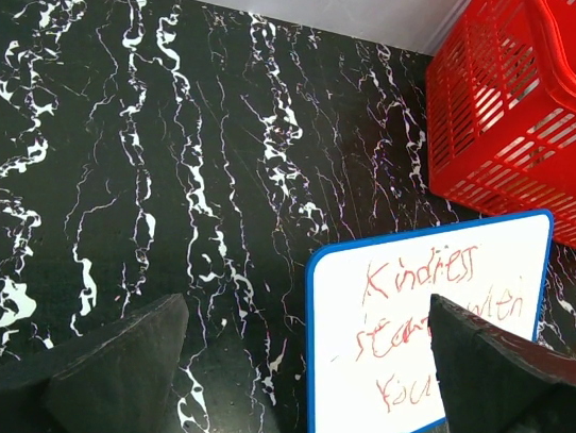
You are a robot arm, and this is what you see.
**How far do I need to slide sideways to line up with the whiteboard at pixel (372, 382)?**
6 centimetres right

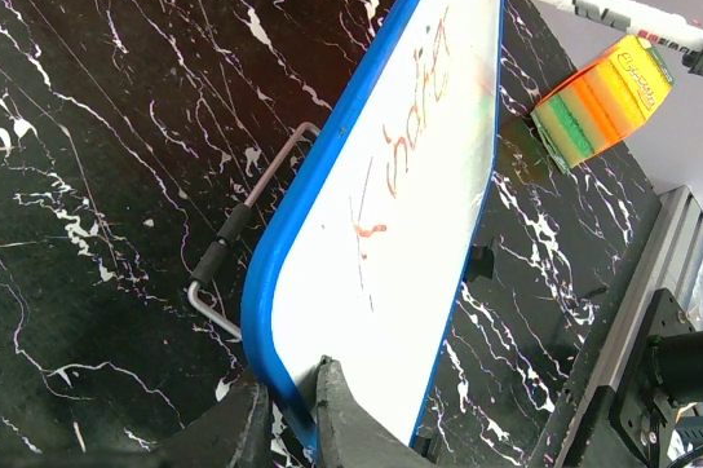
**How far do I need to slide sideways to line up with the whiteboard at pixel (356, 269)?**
2 centimetres right

